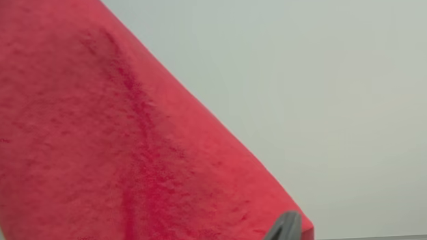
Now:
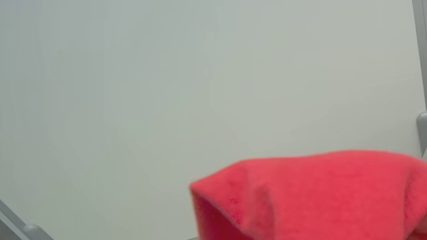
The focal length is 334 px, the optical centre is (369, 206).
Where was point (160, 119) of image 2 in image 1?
[259, 131]
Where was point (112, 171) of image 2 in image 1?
hidden
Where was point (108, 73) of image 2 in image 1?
[226, 83]
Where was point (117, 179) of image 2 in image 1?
hidden
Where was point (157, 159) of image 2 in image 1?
hidden
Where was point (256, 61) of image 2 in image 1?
[358, 98]
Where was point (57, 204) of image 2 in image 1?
hidden
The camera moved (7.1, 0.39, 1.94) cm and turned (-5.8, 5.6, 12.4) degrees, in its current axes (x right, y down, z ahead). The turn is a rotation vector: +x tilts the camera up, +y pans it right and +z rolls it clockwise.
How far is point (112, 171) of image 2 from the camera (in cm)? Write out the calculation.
Match in image 1: hidden, so can't triangulate
Depth by eye ≈ 69.7 cm
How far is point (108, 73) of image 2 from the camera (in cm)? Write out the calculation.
Match in image 1: (226, 83)
Lens distortion: too large to triangulate
Depth by eye ≈ 58.5 cm
